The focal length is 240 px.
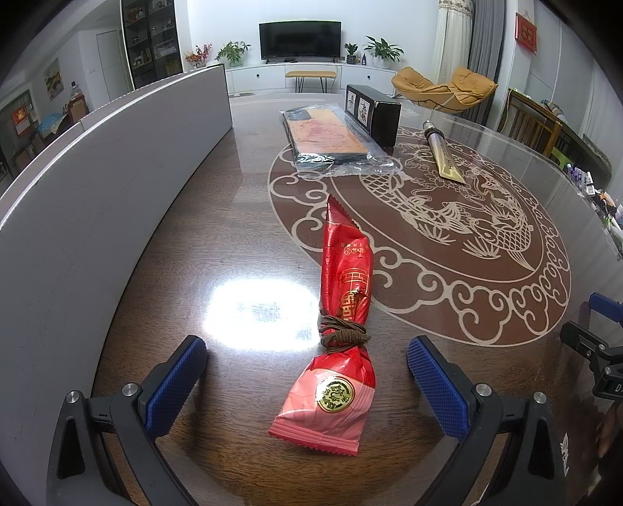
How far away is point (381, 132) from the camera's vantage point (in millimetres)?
223

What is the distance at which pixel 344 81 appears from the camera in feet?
5.88

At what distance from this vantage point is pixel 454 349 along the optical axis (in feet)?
0.35

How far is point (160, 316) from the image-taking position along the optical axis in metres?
0.12

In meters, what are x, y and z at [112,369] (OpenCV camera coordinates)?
(-0.113, 0.059, 0.097)

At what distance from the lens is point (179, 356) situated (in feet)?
0.27

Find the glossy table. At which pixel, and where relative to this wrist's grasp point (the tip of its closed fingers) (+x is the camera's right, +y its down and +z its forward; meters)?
(163, 272), offset (-0.093, -0.032, 0.008)

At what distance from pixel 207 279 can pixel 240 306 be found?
0.03m

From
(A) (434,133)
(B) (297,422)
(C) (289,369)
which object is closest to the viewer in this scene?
(B) (297,422)

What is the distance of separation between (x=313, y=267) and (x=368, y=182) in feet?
0.34

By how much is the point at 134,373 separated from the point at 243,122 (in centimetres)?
33.6

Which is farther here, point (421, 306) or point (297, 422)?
point (421, 306)

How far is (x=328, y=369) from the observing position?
81 millimetres

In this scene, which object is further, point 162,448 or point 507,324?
point 507,324

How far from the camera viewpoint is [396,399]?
9.5 cm

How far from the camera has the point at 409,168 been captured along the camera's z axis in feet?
0.69

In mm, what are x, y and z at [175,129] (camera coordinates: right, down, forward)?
(-110, -119, 156)

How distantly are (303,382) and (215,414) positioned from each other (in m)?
0.05
